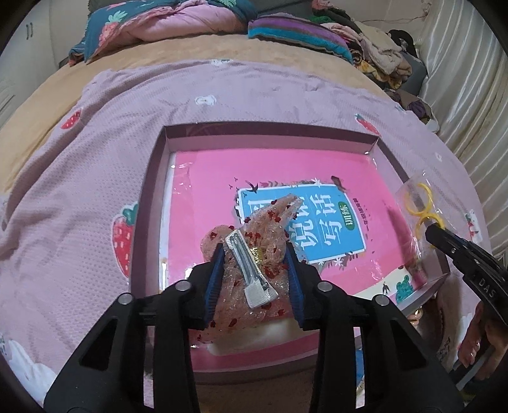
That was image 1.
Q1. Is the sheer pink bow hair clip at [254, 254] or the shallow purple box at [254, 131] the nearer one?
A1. The sheer pink bow hair clip.

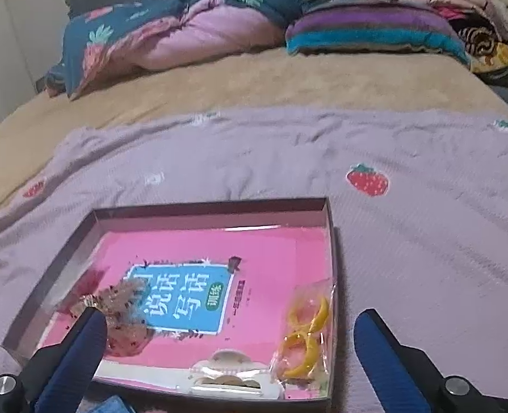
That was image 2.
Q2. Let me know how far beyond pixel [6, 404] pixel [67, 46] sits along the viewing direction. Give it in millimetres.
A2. 1156 millimeters.

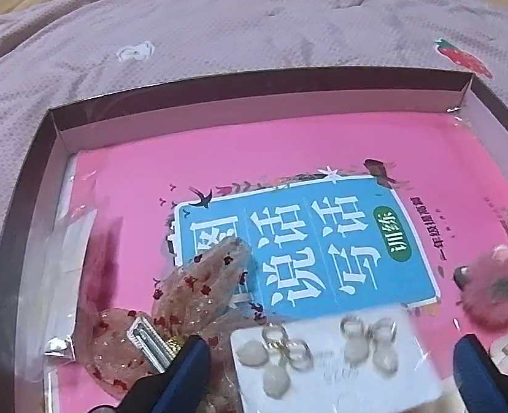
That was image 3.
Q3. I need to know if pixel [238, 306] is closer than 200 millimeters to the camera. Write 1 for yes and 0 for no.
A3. 1

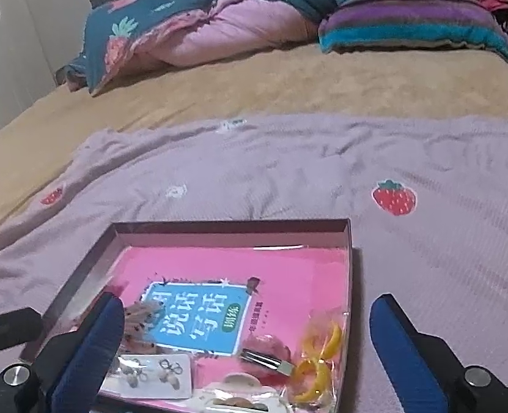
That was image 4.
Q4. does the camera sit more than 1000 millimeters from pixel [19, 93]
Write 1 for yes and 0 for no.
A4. 1

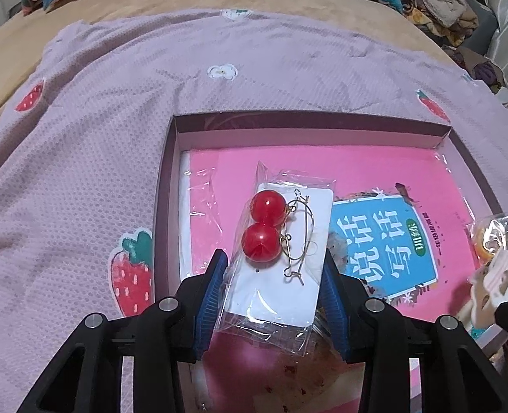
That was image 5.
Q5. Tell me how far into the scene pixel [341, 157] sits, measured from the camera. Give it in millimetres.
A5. 225 millimeters.

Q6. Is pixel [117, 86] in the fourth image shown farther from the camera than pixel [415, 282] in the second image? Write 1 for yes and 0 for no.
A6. 1

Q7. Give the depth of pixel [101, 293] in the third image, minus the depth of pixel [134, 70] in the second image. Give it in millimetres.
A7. -1113 millimeters.

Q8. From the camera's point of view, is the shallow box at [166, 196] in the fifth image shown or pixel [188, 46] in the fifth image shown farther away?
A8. Pixel [188, 46] in the fifth image shown.

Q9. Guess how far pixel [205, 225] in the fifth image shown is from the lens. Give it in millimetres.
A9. 179 millimeters.

